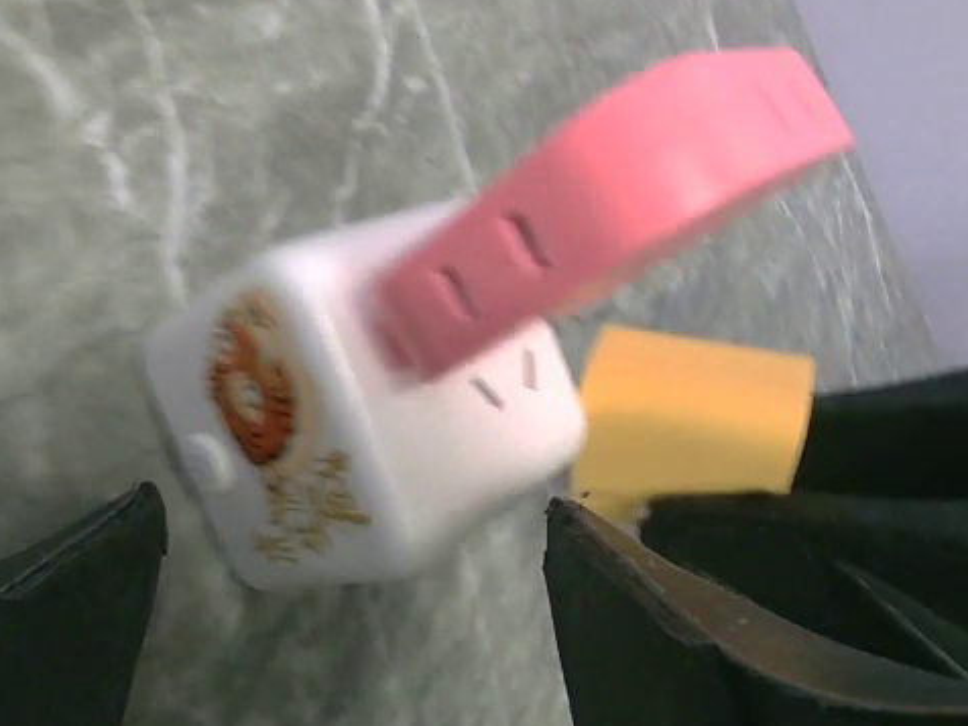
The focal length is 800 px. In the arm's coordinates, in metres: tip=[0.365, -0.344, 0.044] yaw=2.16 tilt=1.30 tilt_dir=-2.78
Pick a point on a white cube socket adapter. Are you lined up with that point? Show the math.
White cube socket adapter: pixel (336, 468)
Spot straight below the gripper: (350, 512)
Offset right in the image ≈ -0.017 m
Offset up in the image ≈ 0.002 m
Image right, in the arm's axes = (cos(yaw), sin(yaw)) = (cos(2.16), sin(2.16)) = (-0.556, 0.831)
Image up, in the arm's axes = (-sin(yaw), cos(yaw)) = (-0.831, -0.556)
Move = offset right · image right + offset up · image up = -0.017 · (-0.556, 0.831) + 0.002 · (-0.831, -0.556) = (0.008, -0.015) m
Target = tip + move = (0.365, -0.344) + (0.008, -0.015) = (0.373, -0.359) m
Length of the move = √(0.008² + (-0.015)²) = 0.017 m
Lined up (within 0.02 m)? 0.017 < 0.02, so yes
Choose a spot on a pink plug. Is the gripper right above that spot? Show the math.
Pink plug: pixel (698, 137)
Spot straight below the gripper: (350, 512)
Offset right in the image ≈ -0.019 m, ignoring height (the point only appears right of the landing spot because of the viewpoint)
Offset up in the image ≈ 0.024 m
Image right, in the arm's axes = (cos(yaw), sin(yaw)) = (cos(2.16), sin(2.16)) = (-0.556, 0.831)
Image up, in the arm's axes = (-sin(yaw), cos(yaw)) = (-0.831, -0.556)
Move = offset right · image right + offset up · image up = -0.019 · (-0.556, 0.831) + 0.024 · (-0.831, -0.556) = (-0.009, -0.029) m
Target = tip + move = (0.365, -0.344) + (-0.009, -0.029) = (0.356, -0.373) m
Length of the move = √((-0.009)² + (-0.029)²) = 0.030 m
Lined up (within 0.02 m)? 0.030 ≥ 0.02, so no
